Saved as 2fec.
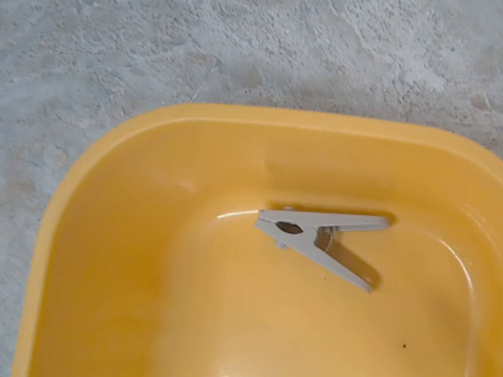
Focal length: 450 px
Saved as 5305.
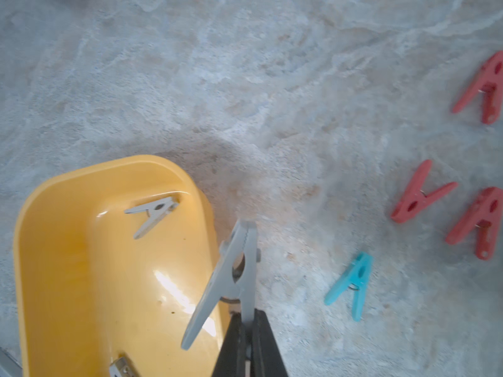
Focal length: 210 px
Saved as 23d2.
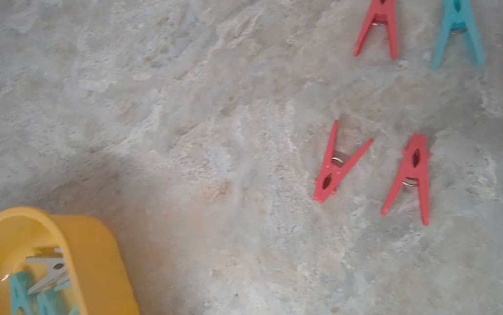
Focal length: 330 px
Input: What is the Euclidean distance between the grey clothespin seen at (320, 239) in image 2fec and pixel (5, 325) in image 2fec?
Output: 15.2 centimetres.
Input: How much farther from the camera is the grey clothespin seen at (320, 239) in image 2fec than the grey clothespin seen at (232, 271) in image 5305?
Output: 10.6 centimetres.
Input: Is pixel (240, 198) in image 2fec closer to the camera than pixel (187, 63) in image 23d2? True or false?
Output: True.
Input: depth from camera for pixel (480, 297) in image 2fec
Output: 16.7 centimetres.
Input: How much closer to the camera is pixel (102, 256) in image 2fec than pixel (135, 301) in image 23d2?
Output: 9.4 centimetres.
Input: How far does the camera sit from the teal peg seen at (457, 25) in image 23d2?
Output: 21.2 centimetres.
